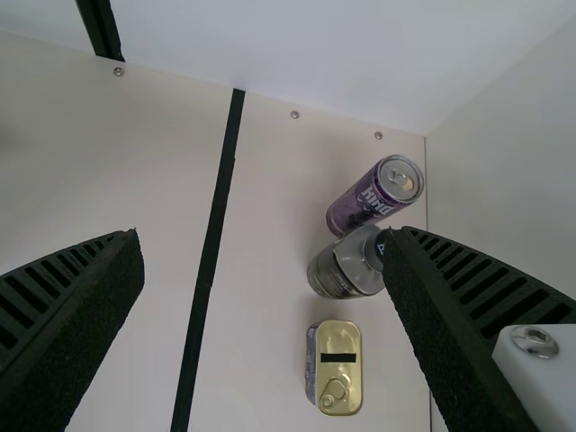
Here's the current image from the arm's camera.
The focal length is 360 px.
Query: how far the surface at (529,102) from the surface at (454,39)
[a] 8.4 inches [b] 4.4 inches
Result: [b]
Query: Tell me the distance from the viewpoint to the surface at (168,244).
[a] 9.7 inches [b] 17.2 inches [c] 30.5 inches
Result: [b]
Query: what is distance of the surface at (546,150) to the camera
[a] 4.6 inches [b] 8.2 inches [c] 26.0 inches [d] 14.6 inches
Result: [d]
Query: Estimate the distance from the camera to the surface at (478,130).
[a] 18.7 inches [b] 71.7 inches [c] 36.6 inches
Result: [a]
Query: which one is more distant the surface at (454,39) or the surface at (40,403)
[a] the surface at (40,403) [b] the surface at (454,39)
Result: [b]
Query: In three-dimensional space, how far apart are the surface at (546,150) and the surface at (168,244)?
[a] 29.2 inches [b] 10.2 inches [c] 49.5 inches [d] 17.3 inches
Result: [d]
